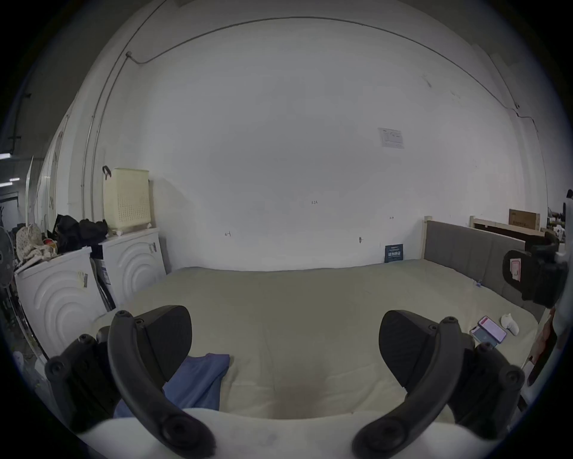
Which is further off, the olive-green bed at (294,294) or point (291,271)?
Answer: Point (291,271).
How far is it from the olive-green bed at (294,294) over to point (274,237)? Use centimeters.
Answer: 47.8 cm.
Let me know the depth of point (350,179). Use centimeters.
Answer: 111.7 cm.
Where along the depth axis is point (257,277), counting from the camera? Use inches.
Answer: 41.5 in.
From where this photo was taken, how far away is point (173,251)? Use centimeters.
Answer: 125.1 cm.
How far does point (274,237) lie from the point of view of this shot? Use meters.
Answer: 1.193 m.
